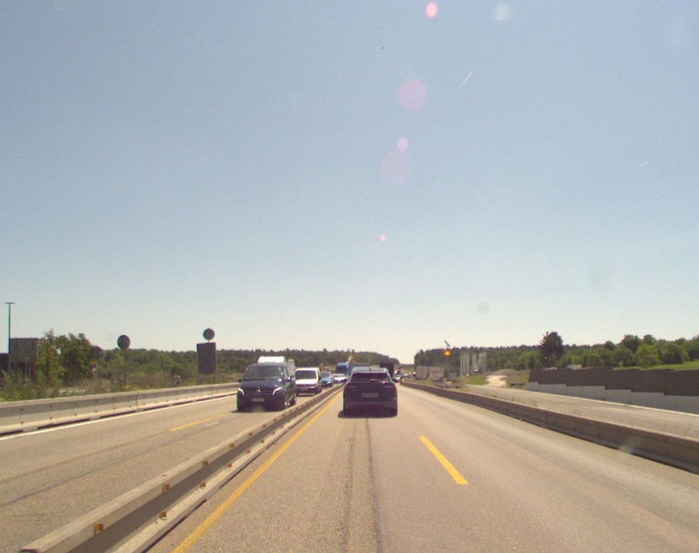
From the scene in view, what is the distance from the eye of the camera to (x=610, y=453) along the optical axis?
11271mm

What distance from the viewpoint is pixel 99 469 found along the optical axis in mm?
9546

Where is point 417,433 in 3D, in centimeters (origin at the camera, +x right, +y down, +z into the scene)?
(162, 369, 1422)

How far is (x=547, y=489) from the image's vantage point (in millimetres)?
7467

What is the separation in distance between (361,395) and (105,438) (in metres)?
7.63

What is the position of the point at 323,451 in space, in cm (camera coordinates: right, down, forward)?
(-48, 323, 1113)

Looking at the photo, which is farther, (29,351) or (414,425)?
(29,351)

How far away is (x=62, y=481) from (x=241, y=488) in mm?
2856

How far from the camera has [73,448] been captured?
40.2 feet

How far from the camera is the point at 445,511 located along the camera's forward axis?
20.4 ft

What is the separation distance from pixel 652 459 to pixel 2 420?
14.7 meters

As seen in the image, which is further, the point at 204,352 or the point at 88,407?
the point at 204,352

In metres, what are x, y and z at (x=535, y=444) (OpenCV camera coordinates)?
(3.79, 3.37, 12.09)

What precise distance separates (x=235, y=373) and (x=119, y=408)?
27.3 metres

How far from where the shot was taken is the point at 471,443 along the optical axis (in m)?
12.3

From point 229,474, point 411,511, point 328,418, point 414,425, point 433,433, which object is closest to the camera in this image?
point 411,511

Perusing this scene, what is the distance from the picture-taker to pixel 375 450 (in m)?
11.1

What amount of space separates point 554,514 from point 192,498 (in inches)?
154

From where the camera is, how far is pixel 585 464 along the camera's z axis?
963 centimetres

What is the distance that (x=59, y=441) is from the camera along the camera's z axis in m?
13.8

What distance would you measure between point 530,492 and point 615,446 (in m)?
5.84

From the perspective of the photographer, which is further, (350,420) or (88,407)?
(88,407)

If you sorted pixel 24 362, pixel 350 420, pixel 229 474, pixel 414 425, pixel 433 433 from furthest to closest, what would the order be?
pixel 24 362, pixel 350 420, pixel 414 425, pixel 433 433, pixel 229 474
